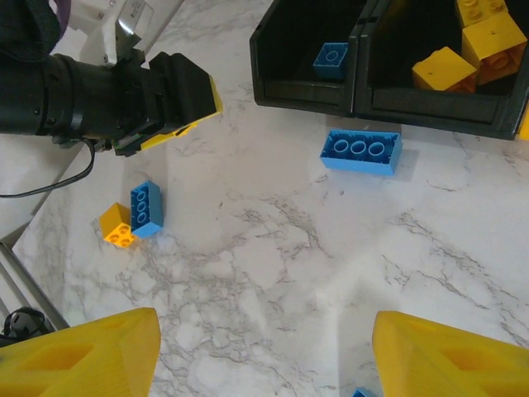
**If both were the same real size, which would look smaller in the photo: the yellow brick at (x=494, y=43) or the small blue brick at (x=145, y=198)?**
The small blue brick

**If the picture were flipped upside down, would the yellow brick at (x=494, y=43) be above the blue lego at (x=369, y=152)?**
No

**To make space for a caption beside the yellow brick at (x=494, y=43), away from the small blue brick at (x=145, y=198), should the image be padded on the right or left edge?**
Right

**If someone pokes the left side of the small blue brick at (x=145, y=198) from the camera's perspective, does it slide farther or closer with respect to the blue lego at (x=369, y=152)?**
Closer

**Were both items moved onto the same ray from the camera without changing their distances, which would be the occluded one, the small blue brick at (x=145, y=198) or the yellow brick at (x=494, y=43)?**
The small blue brick

**After a 180-degree roll of the camera about its lens axis, is the blue lego at (x=369, y=152) pictured to the right or left of the yellow brick at (x=494, y=43)?**
Right

